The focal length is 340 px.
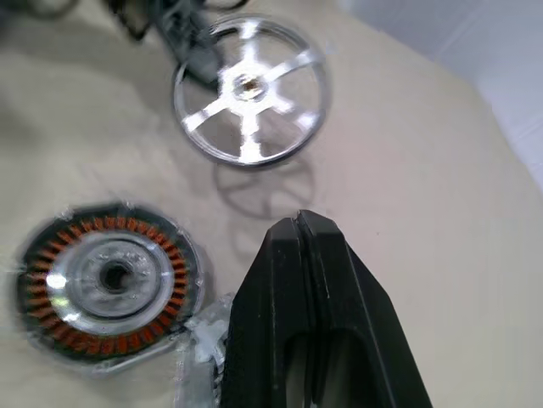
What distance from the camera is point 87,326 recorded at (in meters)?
0.169

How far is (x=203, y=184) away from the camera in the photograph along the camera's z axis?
0.278 meters

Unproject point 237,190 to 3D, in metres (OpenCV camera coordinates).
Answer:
(-0.025, -0.011, 0.289)

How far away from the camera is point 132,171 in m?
0.258

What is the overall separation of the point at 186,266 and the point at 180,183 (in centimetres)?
8.8

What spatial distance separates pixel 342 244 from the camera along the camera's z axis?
0.244 ft

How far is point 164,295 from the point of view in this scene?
0.188 m

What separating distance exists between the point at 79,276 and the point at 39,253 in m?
0.023

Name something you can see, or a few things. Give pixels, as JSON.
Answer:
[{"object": "rotor", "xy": [249, 89]}]

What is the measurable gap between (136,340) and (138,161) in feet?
0.467

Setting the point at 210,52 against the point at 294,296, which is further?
the point at 210,52

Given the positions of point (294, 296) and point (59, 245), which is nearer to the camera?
point (294, 296)

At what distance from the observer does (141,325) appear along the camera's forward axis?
0.588ft

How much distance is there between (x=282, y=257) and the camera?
0.071 m

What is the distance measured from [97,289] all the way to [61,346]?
0.100 ft

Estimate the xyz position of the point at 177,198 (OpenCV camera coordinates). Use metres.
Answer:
(-0.069, -0.004, 0.259)

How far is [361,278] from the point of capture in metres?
0.068
